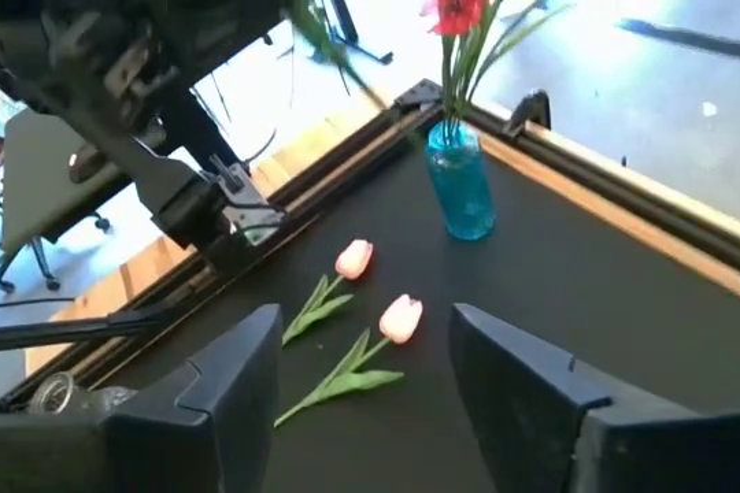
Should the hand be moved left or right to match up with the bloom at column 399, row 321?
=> right
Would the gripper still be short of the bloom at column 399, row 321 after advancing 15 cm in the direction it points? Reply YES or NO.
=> YES
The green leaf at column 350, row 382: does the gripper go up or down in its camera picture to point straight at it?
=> down
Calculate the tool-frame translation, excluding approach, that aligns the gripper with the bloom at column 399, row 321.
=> right: 5.3 cm / down: 16.6 cm
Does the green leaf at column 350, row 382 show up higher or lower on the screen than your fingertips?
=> lower
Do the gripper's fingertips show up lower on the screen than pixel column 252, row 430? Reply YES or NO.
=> NO
